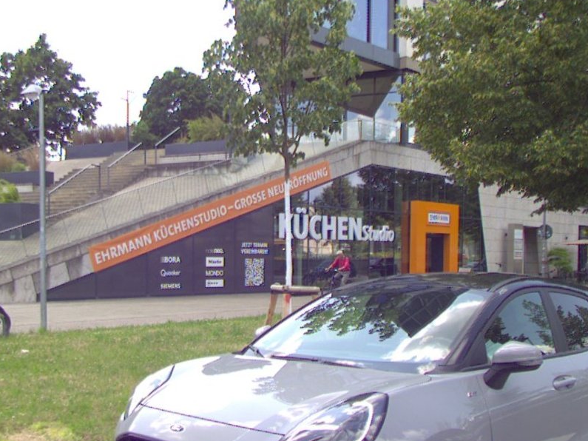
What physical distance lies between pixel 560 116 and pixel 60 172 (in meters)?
25.1

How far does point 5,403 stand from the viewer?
275 inches

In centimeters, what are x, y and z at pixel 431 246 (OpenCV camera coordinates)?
(681, 133, 3844)

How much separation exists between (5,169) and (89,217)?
8626 mm

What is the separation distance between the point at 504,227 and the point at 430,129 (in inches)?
1081

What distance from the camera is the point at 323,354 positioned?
3925 mm

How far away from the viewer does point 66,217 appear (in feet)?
84.3

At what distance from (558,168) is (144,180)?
63.0 ft

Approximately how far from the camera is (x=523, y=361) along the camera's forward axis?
369 centimetres

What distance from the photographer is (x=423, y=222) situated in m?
35.6

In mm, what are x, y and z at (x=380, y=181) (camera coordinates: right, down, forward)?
(6027, -2614, 54694)

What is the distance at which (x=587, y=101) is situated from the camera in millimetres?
15226

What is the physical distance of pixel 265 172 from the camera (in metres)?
28.7

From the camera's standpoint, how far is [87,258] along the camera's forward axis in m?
22.4

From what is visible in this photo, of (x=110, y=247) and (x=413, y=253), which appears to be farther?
(x=413, y=253)

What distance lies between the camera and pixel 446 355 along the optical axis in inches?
147

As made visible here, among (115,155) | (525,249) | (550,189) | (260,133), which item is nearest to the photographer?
(260,133)

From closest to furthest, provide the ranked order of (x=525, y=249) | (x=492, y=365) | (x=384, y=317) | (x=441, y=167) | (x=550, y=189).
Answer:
1. (x=492, y=365)
2. (x=384, y=317)
3. (x=550, y=189)
4. (x=441, y=167)
5. (x=525, y=249)

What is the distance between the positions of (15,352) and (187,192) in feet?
56.6

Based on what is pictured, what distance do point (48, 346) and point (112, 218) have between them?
14.0 metres

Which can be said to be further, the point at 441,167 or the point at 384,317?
the point at 441,167

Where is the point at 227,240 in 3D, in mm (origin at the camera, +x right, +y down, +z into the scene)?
(-2463, 726, 26728)

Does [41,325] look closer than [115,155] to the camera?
Yes
